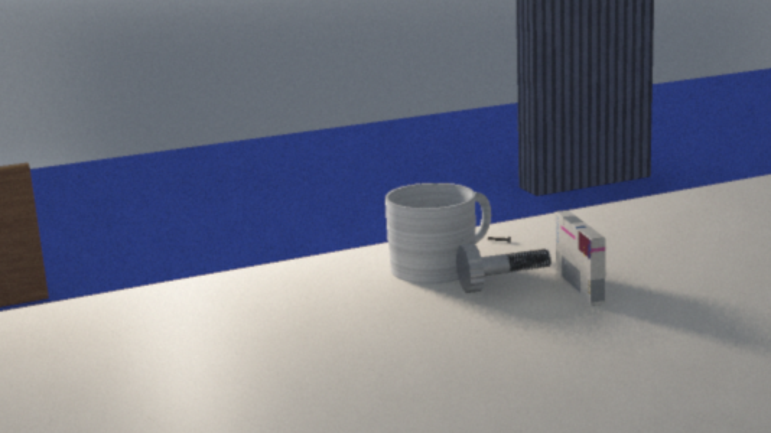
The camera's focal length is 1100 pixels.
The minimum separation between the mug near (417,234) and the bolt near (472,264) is 0.2 inches.
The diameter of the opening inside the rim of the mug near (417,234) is 3.4 inches.
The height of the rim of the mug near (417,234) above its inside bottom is 2.9 inches.
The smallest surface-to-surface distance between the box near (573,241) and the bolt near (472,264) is 0.5 inches.
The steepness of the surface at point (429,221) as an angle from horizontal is 90 degrees.
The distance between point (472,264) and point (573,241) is 4.0 inches.
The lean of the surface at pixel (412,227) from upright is 0 degrees.
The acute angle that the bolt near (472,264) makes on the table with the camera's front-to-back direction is 77 degrees.
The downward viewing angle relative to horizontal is 18 degrees.
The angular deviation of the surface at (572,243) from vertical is 0 degrees.
